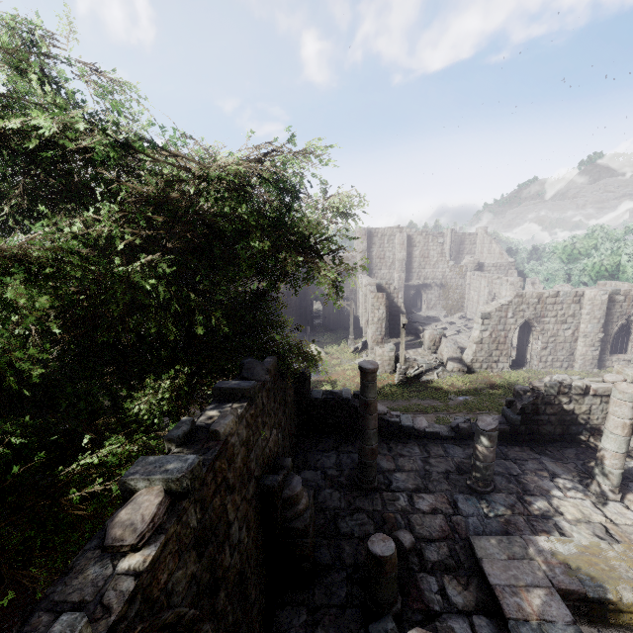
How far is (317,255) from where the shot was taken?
6.78 metres

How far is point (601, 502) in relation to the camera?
9.01 metres

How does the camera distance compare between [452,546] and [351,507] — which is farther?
[351,507]

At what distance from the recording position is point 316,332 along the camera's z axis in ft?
136

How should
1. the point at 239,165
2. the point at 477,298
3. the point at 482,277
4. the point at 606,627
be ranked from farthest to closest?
the point at 477,298, the point at 482,277, the point at 606,627, the point at 239,165

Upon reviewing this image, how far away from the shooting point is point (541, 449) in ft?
37.2

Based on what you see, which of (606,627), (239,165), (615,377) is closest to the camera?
(239,165)

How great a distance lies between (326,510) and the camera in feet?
29.7

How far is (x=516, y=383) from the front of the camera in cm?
2127

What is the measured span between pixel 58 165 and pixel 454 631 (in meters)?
11.3

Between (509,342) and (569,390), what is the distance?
504 inches

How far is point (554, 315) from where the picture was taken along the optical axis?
73.5ft

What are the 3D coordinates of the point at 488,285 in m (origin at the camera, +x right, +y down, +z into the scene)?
(19.60, -3.56, 36.16)

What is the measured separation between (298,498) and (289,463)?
855 millimetres

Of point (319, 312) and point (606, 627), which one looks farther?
point (319, 312)

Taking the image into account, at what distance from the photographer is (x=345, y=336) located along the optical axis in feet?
119

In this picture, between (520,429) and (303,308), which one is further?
(303,308)

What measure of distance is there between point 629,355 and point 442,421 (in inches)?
683

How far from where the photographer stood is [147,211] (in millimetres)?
4645

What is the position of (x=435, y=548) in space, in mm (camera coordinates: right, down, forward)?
(2942, 5725, 7812)

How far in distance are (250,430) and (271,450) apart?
5.02ft

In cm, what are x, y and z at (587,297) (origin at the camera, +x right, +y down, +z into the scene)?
(1863, -133, 2180)

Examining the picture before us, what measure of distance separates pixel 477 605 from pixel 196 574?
245 inches
